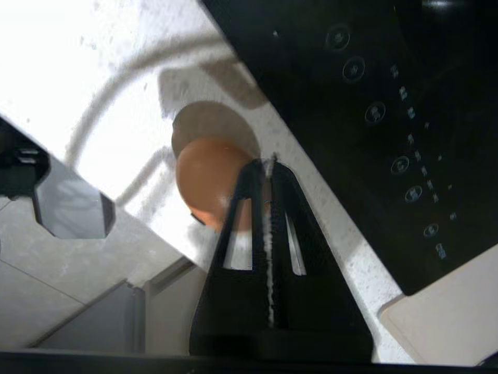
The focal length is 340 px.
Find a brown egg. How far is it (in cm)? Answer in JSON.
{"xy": [213, 159], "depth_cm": 14.1}
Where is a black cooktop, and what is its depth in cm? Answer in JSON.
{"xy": [412, 86], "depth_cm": 18.2}
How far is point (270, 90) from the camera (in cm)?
16.7
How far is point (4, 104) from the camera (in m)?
0.153
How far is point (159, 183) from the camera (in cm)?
19.1
